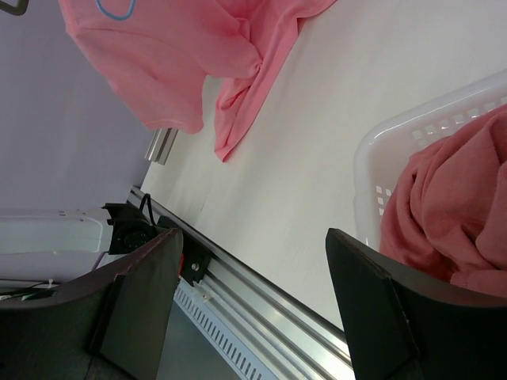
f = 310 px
> Drag the white basket at (384, 150) horizontally toward the nearest side edge of the frame. Which of its sides is at the front, left or right?
right
> From the middle of the image, which direction, left or right, should a sideways sweep go so that it meets the white basket at (384, 150) on its way to the border?
right
> If this photo were flipped top-to-bottom, on which side would the fabric at (444, 221) appear, left or right?
right
